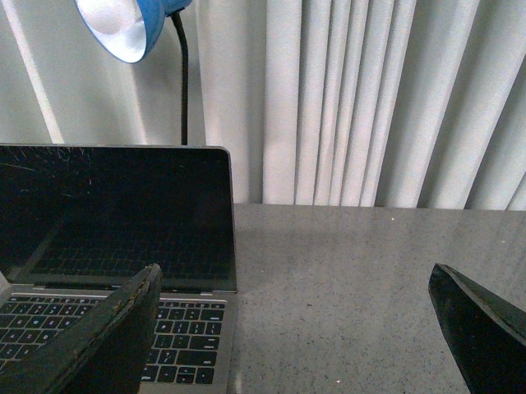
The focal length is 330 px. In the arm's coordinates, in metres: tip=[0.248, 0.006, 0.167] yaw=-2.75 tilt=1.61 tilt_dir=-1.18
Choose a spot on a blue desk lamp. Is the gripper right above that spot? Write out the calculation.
Blue desk lamp: pixel (132, 25)
Where the gripper would land: below the picture
Offset right in the picture ≈ -0.151 m
Offset up in the picture ≈ 0.329 m
Picture right, in the arm's axes = (cos(yaw), sin(yaw)) = (cos(-2.75), sin(-2.75)) = (-0.924, -0.382)
Picture up, in the arm's axes = (-sin(yaw), cos(yaw)) = (0.382, -0.924)
Move = offset right × picture right + offset up × picture up = -0.151 × (-0.924, -0.382) + 0.329 × (0.382, -0.924) = (0.265, -0.246) m
New position = tip + move = (0.248, 0.006) + (0.265, -0.246) = (0.513, -0.240) m
Distance to move = √(0.265² + (-0.246)²) = 0.362 m
Lined up (within 0.02 m)? 0.362 ≥ 0.02, so no
